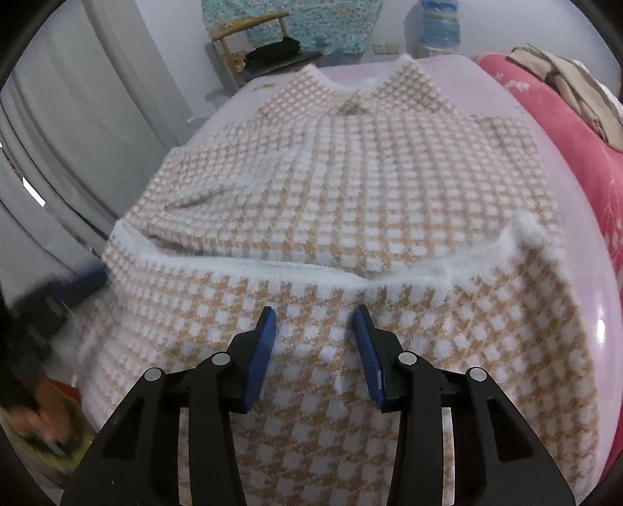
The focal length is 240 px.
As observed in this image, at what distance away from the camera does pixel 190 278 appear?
143 millimetres

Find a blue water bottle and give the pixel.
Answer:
(440, 23)

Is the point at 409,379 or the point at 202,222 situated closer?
the point at 409,379

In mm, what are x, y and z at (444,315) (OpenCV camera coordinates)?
(58, 27, 96)

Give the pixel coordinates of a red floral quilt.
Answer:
[564, 129]

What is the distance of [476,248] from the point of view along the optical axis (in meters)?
0.108

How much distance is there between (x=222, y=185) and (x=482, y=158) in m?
0.210

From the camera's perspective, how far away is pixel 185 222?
0.173 m

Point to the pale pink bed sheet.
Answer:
(584, 272)

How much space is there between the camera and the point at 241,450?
8.3 cm

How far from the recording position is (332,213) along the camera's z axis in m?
0.140

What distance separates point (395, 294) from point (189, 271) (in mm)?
130

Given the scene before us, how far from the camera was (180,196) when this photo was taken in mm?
199

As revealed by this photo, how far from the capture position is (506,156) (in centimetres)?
13.8

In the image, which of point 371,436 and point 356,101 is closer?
point 371,436

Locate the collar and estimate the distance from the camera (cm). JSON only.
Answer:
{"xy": [358, 87], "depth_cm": 24.8}

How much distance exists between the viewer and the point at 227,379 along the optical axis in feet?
0.220

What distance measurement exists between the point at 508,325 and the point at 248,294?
0.450 feet

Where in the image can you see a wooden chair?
(252, 23)

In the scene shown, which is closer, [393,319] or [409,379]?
[409,379]

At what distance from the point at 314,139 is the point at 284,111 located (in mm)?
120

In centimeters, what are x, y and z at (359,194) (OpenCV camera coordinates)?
(2.6, -3.9, 14.6)
